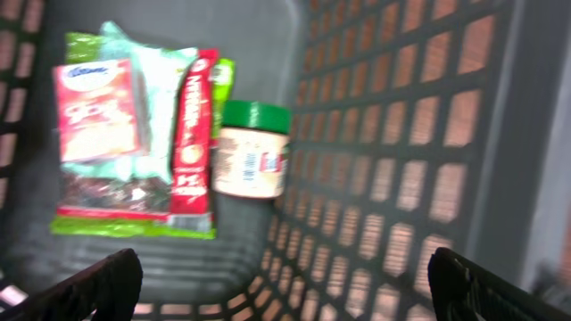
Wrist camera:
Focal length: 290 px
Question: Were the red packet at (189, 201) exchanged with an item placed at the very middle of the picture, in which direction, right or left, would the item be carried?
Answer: left

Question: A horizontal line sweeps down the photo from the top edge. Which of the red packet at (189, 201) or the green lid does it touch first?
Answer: the green lid

